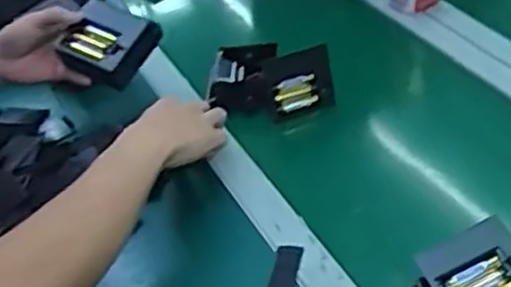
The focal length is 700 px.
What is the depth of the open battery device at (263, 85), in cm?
85.7
